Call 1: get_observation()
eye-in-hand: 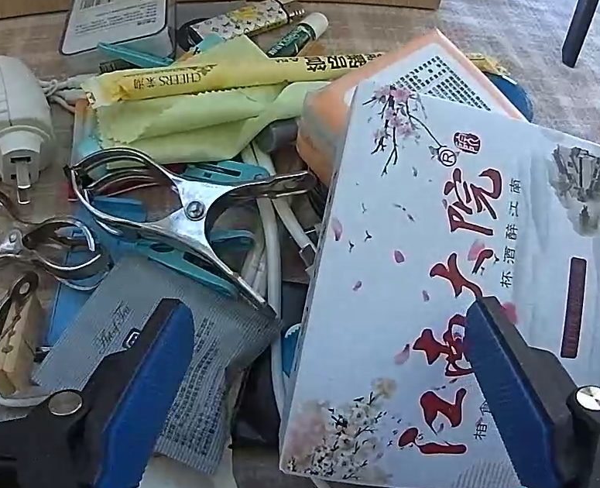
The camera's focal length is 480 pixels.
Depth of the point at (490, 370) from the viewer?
3.9 inches.

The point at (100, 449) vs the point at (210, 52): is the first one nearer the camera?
Yes.

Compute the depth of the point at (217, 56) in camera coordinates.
8.9 inches.

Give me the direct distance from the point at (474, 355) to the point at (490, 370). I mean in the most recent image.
0.4 inches.

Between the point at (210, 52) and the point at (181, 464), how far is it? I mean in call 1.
7.6 inches.

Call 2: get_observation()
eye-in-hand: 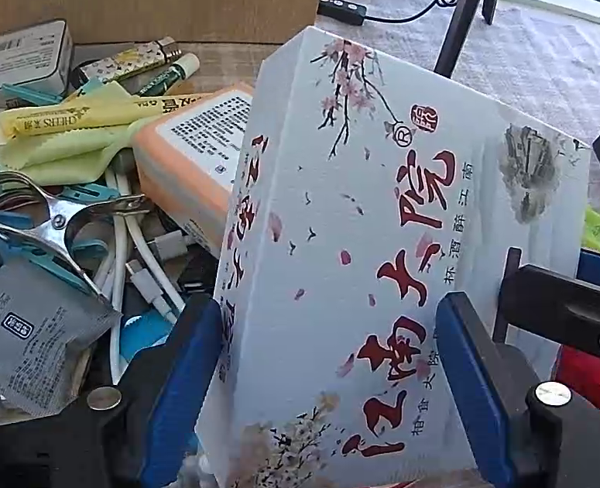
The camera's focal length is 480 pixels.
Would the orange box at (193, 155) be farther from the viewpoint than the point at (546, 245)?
Yes.

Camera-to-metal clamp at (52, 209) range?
9.0 inches.

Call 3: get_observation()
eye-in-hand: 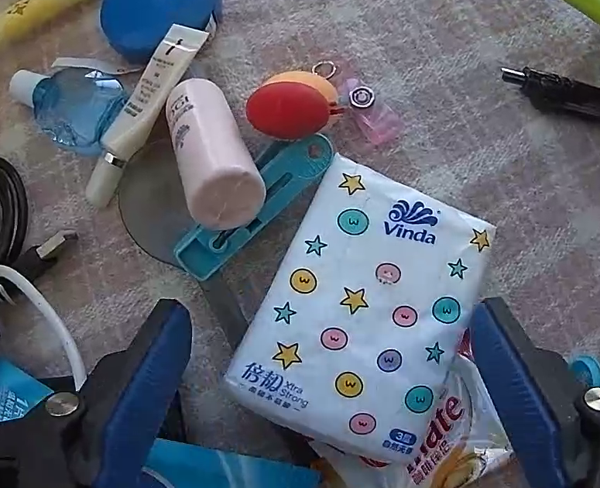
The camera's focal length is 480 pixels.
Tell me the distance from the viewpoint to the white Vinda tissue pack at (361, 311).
4.7 inches.

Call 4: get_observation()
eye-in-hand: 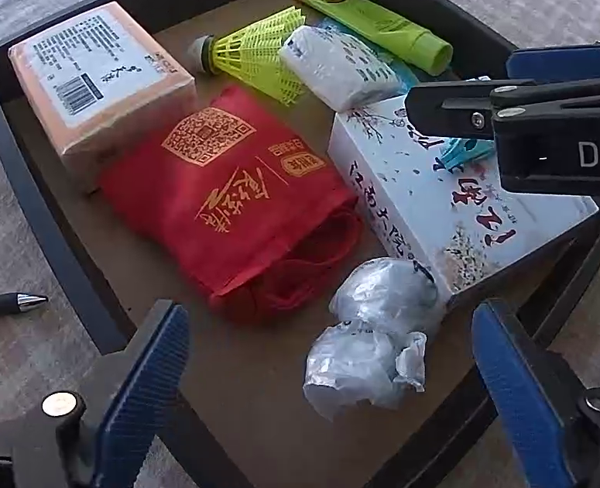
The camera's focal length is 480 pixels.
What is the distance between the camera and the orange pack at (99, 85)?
9.2 inches.

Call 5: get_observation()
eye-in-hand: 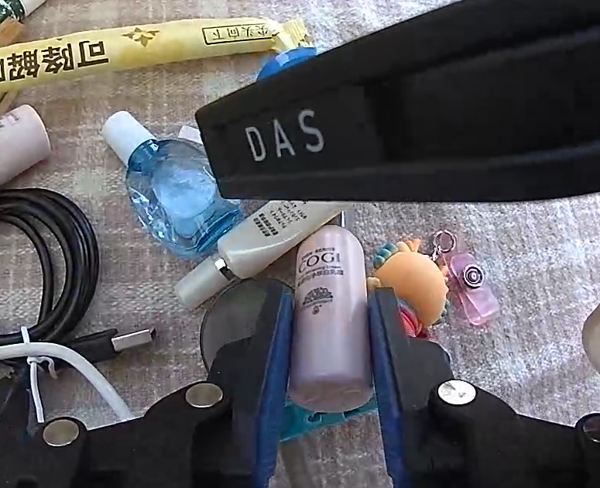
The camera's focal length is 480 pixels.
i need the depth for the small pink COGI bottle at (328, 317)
4.6 inches.

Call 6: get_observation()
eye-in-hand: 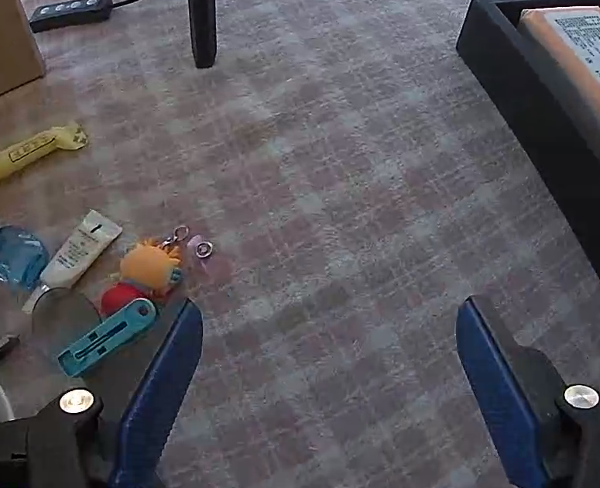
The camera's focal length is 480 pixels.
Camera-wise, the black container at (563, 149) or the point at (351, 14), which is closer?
The black container at (563, 149).

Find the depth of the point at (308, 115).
10.9 inches.

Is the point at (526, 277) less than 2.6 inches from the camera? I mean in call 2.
No.

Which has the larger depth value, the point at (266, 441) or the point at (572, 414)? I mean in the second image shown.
The point at (266, 441).

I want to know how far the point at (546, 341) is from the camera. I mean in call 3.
5.7 inches.

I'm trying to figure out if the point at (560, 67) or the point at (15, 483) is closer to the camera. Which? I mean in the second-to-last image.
The point at (560, 67).

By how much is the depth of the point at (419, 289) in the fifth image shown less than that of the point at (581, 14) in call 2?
15.3 inches.

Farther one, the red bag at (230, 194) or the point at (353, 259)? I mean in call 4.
The point at (353, 259).

